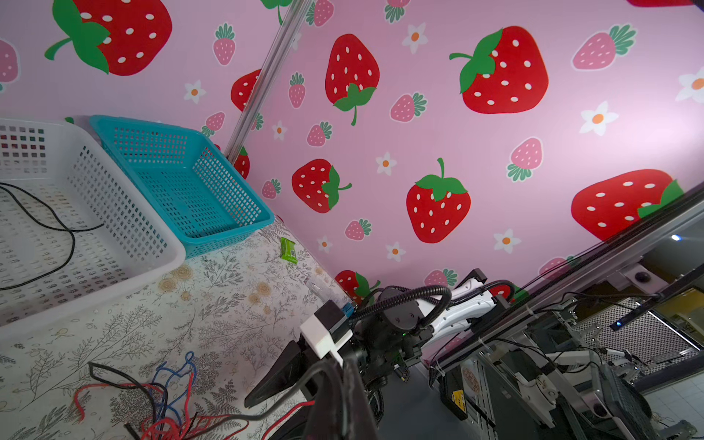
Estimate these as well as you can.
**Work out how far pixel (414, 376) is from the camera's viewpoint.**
~0.731 metres

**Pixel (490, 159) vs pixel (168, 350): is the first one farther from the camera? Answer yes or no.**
Yes

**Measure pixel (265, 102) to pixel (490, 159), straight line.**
~0.697 metres

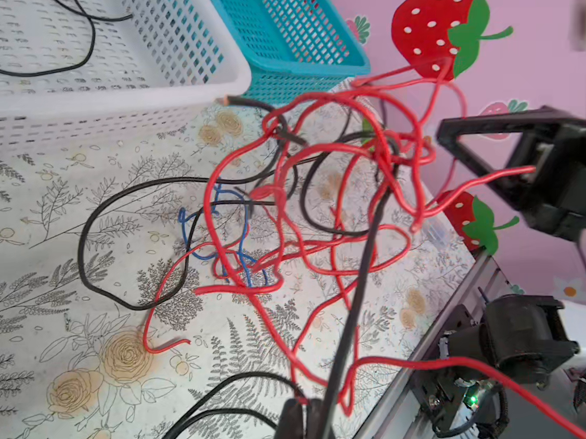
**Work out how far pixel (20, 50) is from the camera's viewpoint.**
~0.336 metres

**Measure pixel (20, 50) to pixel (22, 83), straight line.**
~0.038 metres

